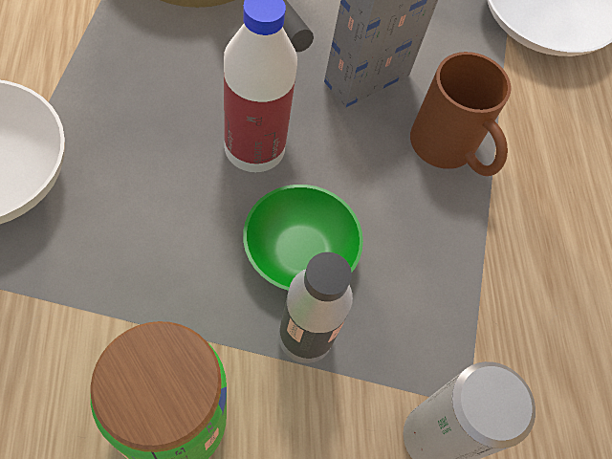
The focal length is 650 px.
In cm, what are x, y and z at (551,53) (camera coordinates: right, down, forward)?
(25.8, -18.5, 68.1)

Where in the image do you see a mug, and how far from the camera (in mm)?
(459, 126), 574 mm

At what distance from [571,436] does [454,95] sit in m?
0.326

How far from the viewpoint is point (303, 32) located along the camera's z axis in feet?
1.738

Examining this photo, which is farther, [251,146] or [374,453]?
[251,146]

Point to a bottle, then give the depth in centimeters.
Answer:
(316, 308), 43.6 centimeters

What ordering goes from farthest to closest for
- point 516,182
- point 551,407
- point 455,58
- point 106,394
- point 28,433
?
point 516,182
point 455,58
point 551,407
point 28,433
point 106,394

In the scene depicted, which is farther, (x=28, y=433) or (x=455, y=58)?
(x=455, y=58)

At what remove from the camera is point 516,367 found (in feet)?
1.809

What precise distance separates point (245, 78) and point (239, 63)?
0.040 ft

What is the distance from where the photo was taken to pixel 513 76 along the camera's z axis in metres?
0.699

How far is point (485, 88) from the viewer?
60.7 centimetres

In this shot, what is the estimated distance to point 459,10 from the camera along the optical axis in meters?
0.734

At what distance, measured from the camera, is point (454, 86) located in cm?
62.2

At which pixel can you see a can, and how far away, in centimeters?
(471, 415), 39.3 centimeters

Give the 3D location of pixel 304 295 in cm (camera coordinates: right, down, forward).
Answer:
(-0.1, 4.4, 43.6)

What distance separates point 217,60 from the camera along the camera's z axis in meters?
0.664

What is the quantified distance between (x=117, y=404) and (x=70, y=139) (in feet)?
1.006

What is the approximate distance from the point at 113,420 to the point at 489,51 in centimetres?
54.9

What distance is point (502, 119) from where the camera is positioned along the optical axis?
2.200ft
